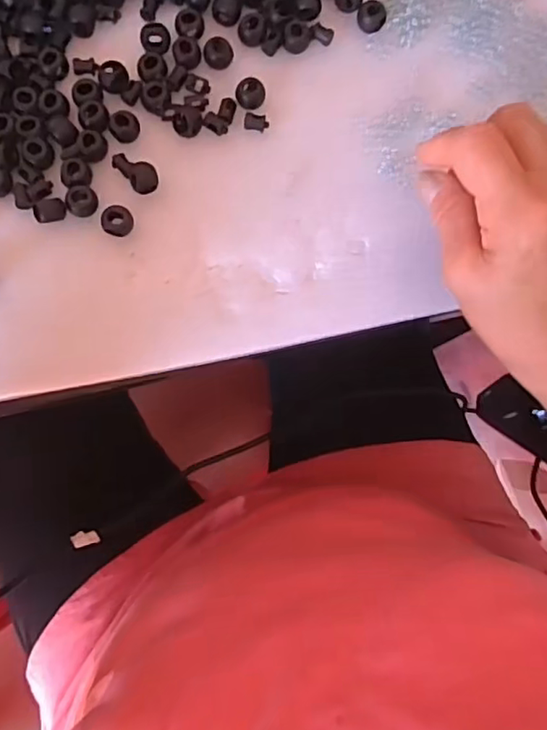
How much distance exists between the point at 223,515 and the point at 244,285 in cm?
21.4

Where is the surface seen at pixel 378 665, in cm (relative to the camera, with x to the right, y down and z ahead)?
(4.4, 12.6, 24.1)

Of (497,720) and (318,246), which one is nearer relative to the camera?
(497,720)

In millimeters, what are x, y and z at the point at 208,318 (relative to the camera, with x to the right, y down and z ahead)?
(-37, -27, 328)

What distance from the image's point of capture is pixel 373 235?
336 millimetres

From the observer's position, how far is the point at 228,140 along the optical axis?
0.341 m

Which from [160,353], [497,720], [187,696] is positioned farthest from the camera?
[160,353]

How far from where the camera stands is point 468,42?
0.353 meters

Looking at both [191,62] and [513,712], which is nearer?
[513,712]

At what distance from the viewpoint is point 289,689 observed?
245mm

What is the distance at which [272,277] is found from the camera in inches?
13.12

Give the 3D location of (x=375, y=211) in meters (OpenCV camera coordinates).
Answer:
(0.060, -0.090, 0.338)

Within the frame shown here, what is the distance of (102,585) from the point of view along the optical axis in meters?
0.445

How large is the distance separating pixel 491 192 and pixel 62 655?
432mm

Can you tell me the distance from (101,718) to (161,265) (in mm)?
232

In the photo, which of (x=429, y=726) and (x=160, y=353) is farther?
(x=160, y=353)

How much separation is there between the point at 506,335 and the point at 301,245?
126 millimetres

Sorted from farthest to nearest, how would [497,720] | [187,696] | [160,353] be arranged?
1. [160,353]
2. [187,696]
3. [497,720]

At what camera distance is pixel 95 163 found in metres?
0.334

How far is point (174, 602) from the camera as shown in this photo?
0.348 m

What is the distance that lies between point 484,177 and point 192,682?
0.263 metres

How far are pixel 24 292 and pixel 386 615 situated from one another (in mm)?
254

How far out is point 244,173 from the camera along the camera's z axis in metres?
0.341
